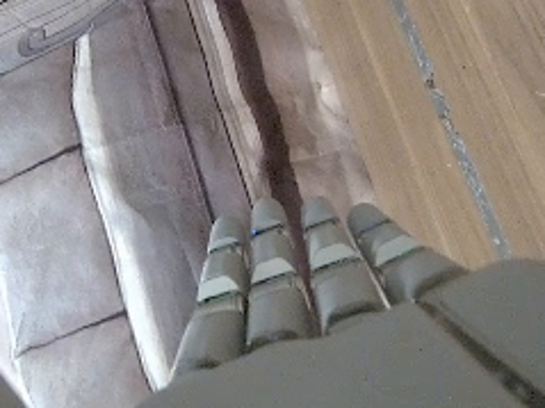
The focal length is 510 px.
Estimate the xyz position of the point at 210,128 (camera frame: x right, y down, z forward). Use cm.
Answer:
(-7.6, -8.1, 60.2)

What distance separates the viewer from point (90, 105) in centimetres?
58.8

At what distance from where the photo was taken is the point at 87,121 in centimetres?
58.3

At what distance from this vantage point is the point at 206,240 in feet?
1.865

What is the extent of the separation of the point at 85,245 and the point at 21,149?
0.135 meters

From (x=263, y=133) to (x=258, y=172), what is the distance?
0.046 meters

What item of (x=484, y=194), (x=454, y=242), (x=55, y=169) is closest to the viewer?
(x=484, y=194)

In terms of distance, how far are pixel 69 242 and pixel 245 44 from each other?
30.7cm

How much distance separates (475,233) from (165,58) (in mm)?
409

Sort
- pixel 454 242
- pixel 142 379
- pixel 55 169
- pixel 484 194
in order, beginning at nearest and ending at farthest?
pixel 484 194 → pixel 454 242 → pixel 142 379 → pixel 55 169

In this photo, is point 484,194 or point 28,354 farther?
point 28,354

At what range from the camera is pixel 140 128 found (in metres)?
0.586

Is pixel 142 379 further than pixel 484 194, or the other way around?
pixel 142 379

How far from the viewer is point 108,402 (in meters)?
0.524

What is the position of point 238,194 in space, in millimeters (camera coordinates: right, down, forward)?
(-43, -9, 589)

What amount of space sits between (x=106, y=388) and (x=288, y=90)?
1.264 feet

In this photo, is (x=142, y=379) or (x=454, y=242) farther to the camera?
(x=142, y=379)

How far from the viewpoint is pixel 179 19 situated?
0.627 m

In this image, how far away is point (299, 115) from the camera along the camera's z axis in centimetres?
63.0

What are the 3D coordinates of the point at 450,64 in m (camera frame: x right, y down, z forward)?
(0.105, -0.077, 0.323)

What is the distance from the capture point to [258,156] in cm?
60.7

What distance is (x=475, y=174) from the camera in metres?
0.334

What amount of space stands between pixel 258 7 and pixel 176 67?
0.433ft
